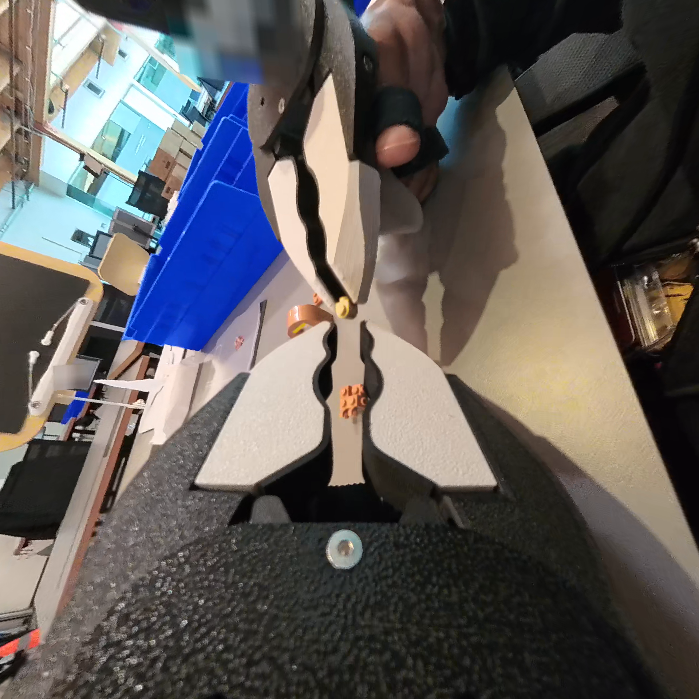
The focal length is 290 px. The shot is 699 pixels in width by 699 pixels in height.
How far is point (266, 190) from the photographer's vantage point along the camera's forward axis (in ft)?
0.557

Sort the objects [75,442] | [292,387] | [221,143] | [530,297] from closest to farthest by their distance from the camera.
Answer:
[292,387], [530,297], [221,143], [75,442]

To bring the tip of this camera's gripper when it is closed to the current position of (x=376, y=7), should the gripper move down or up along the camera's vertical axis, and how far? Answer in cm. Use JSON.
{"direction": "up", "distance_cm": 16.5}

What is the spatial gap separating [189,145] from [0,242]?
2.669m

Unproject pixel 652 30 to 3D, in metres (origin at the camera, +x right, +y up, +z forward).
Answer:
(0.102, 0.107, 0.099)

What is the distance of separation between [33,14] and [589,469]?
25.334 ft

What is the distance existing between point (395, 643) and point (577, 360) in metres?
0.124

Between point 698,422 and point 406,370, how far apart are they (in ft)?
0.345

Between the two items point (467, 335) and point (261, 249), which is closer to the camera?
point (467, 335)

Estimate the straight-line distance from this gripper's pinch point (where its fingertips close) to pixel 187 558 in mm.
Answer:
108

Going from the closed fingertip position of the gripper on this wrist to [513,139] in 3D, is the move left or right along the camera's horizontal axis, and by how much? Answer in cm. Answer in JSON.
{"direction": "right", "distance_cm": 10.0}

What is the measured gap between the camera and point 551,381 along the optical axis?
0.125 meters

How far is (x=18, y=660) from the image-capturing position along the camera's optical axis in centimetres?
297.4

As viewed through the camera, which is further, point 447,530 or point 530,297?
point 530,297

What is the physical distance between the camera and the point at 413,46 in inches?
5.91

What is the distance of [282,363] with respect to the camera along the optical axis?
0.099 m

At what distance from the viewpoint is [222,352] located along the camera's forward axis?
40.3 centimetres

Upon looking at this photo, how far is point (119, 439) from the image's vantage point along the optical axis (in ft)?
4.691

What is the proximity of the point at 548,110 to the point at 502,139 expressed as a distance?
142 millimetres

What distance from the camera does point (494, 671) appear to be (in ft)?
0.123

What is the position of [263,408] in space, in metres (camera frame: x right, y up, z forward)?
(-0.024, -0.016, 0.081)

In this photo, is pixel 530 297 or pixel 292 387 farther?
pixel 530 297

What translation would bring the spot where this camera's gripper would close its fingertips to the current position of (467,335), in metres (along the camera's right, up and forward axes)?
(0.065, -0.003, 0.016)

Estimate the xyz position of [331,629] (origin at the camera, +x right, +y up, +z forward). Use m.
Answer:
(-0.002, -0.039, 0.041)

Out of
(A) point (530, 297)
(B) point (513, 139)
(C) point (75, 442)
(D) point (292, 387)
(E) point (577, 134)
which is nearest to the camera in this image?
(D) point (292, 387)

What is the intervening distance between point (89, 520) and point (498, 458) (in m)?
1.820

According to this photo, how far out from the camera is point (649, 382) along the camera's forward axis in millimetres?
117
